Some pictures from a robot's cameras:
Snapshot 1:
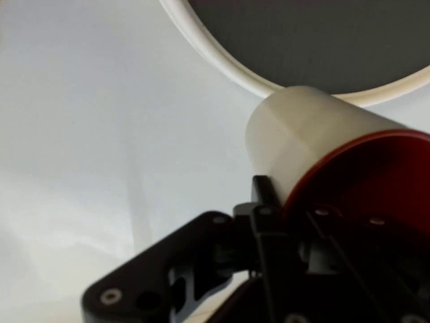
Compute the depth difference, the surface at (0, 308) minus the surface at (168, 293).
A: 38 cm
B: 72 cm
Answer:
A
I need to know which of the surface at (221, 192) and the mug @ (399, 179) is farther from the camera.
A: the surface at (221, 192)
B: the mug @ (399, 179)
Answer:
A
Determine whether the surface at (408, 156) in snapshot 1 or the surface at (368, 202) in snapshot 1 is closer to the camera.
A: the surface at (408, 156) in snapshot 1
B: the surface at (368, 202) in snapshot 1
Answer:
A
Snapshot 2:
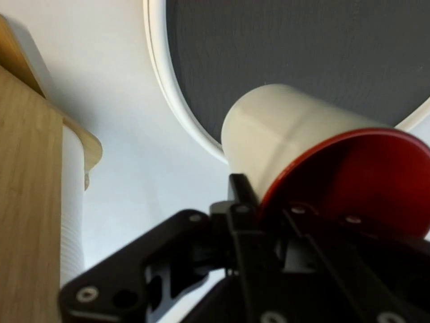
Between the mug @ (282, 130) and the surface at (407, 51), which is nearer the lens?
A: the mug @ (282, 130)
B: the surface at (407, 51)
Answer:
A
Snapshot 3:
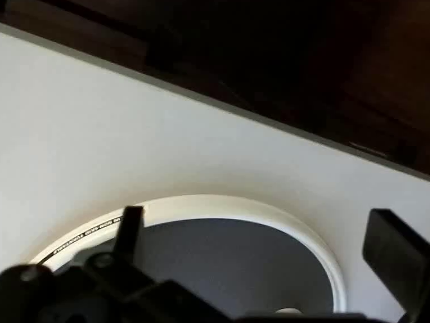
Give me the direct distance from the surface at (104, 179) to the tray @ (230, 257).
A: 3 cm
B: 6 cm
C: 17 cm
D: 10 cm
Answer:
C
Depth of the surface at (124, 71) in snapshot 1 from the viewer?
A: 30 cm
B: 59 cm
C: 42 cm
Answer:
A
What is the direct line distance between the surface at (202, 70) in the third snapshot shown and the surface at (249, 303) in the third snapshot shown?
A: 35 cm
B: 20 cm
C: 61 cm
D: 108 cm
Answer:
D
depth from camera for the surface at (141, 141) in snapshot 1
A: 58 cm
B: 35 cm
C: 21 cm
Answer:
B
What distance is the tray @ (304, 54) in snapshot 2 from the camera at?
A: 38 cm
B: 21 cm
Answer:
A
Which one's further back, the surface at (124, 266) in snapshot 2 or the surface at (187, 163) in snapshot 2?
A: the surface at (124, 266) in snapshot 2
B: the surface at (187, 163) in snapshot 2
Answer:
B
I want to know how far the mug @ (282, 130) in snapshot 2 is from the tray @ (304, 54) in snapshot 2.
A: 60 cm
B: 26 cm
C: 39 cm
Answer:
B
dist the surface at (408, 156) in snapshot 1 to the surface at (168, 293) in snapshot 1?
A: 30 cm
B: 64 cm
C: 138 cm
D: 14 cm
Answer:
D
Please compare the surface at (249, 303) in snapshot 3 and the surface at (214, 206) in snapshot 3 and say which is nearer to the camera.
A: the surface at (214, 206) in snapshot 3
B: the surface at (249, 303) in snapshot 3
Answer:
A
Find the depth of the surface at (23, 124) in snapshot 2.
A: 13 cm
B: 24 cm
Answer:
B
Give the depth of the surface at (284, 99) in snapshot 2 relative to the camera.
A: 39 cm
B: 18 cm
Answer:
B
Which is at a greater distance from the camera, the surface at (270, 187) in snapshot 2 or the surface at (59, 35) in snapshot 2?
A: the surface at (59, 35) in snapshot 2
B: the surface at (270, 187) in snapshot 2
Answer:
A
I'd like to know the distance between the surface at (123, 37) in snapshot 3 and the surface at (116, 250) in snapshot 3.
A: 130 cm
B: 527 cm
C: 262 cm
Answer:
A
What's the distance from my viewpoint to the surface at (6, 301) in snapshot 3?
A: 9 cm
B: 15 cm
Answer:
A
